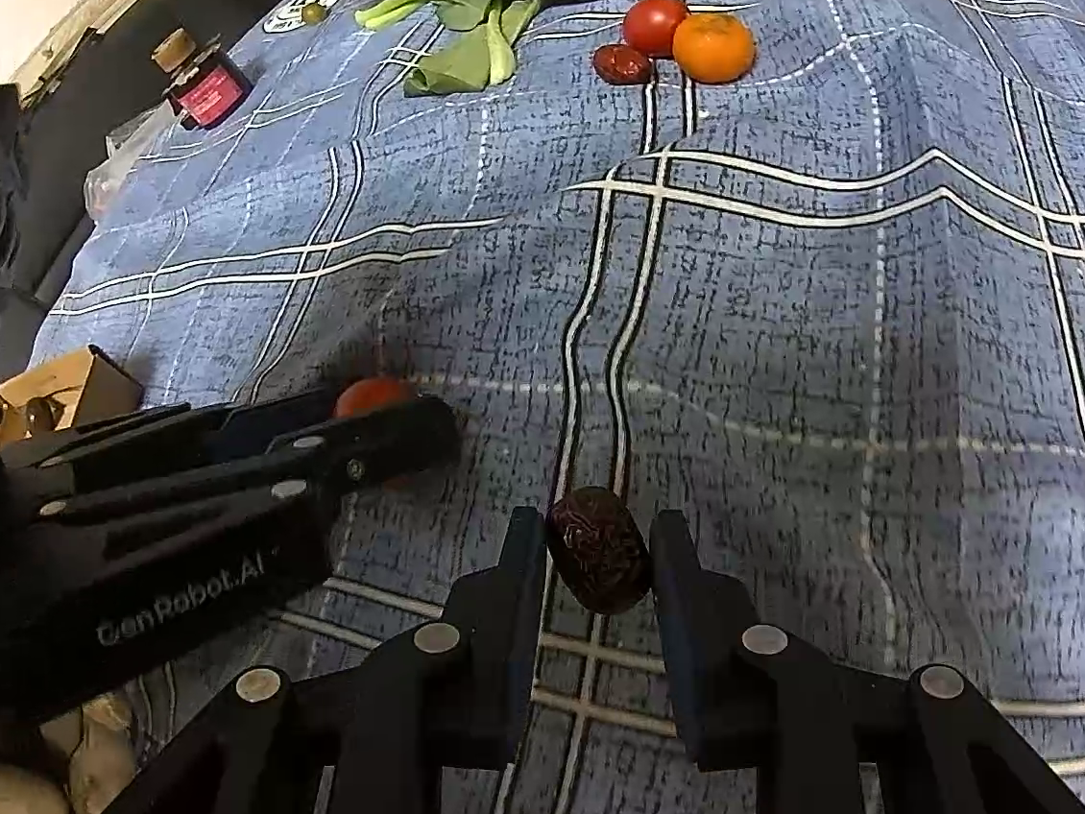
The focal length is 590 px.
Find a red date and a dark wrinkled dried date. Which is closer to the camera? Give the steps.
Red date: at (623, 66), depth ≈ 22.1 cm
Dark wrinkled dried date: at (596, 542), depth ≈ 11.5 cm
Comparison: 11.5 < 22.1
Closer to the camera: dark wrinkled dried date
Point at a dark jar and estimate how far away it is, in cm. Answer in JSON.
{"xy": [206, 87], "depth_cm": 36.1}
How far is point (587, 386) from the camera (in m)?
0.167
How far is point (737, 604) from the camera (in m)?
0.087
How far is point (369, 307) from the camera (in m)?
0.206
